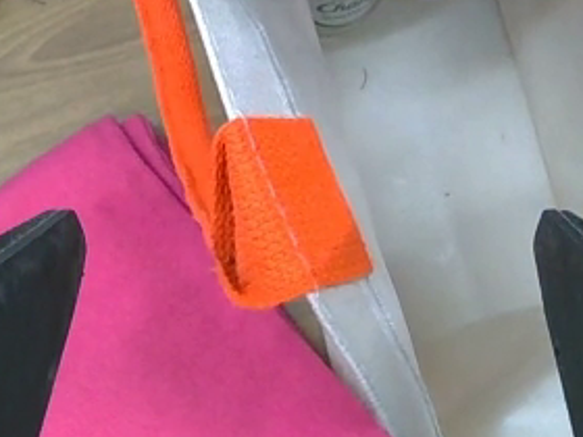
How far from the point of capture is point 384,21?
1.384ft

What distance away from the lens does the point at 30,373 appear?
0.132 m

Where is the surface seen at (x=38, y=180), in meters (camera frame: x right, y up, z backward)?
(-0.116, 0.018, -0.381)

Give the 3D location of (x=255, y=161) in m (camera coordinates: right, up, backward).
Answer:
(-0.007, 0.012, -0.164)

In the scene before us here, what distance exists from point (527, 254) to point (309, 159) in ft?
0.825

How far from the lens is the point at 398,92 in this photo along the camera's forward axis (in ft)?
1.365

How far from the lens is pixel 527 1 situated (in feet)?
1.270

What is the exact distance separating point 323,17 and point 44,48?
150 millimetres

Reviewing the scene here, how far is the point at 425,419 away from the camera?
172 millimetres

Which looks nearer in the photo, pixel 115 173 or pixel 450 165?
pixel 115 173

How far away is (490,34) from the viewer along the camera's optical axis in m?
0.419

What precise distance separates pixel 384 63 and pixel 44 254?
309 millimetres

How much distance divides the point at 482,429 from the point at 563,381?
6.2cm

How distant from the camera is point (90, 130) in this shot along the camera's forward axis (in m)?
0.386

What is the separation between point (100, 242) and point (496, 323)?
0.626 feet

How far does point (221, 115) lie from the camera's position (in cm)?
17.5

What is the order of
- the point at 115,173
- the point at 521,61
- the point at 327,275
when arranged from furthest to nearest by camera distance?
the point at 521,61 > the point at 115,173 > the point at 327,275

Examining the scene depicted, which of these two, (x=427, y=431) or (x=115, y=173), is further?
(x=115, y=173)

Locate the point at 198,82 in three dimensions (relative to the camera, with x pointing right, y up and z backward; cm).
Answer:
(-2.0, 3.0, -17.8)

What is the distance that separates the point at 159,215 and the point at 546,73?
0.198m

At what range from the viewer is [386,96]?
0.416m

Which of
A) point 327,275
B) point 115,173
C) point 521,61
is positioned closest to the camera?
point 327,275

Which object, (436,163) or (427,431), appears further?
(436,163)
